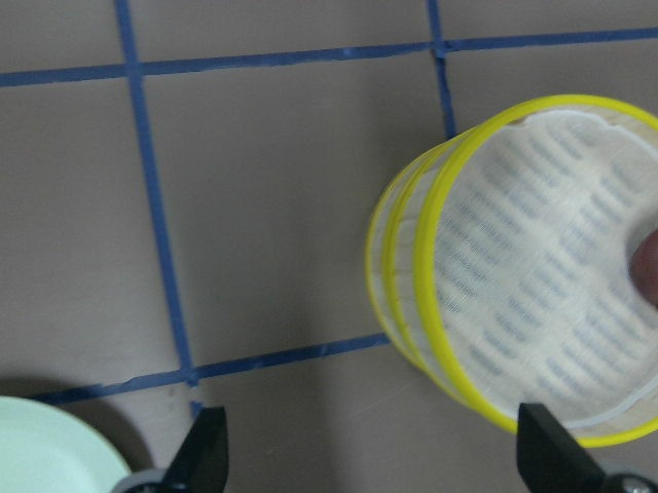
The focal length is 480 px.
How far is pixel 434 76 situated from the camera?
0.40 m

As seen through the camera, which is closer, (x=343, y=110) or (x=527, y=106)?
(x=527, y=106)

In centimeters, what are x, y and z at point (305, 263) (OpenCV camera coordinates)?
(-2.3, 1.5, 39.1)

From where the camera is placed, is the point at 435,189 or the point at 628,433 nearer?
the point at 435,189

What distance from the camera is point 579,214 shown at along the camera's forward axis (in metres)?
0.33

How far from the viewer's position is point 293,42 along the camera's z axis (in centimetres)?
38.0

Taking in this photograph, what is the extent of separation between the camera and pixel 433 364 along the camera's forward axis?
0.30 meters

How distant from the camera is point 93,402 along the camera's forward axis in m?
0.37

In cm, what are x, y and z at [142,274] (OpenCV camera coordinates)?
(-14.9, 2.3, 37.1)

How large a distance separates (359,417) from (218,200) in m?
0.22

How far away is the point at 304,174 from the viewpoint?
386 mm

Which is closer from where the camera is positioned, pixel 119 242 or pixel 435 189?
pixel 435 189

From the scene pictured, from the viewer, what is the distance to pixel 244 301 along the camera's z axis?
15.15 inches

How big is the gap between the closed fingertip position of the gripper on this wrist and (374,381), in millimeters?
253

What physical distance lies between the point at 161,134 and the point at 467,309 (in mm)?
263

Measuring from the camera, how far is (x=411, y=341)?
1.037 ft

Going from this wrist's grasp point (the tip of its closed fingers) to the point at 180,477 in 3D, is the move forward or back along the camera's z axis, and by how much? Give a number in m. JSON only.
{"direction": "back", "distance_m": 0.048}

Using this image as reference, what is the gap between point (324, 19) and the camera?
1.257 feet

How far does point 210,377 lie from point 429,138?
268 mm

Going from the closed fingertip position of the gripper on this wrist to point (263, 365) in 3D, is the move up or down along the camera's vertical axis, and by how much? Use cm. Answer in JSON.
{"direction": "down", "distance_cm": 3.9}

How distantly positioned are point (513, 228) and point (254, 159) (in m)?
0.20

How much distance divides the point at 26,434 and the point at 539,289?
15.43 inches

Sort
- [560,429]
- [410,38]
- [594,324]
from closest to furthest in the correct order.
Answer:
[560,429]
[594,324]
[410,38]

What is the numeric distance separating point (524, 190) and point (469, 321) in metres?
0.10

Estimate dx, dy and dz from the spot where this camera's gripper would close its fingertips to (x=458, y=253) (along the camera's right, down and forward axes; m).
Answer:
(0.072, -0.053, 0.162)

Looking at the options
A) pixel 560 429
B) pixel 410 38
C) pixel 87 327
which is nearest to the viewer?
pixel 560 429

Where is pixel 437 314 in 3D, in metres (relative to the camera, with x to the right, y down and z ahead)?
(0.062, 0.041, 0.284)
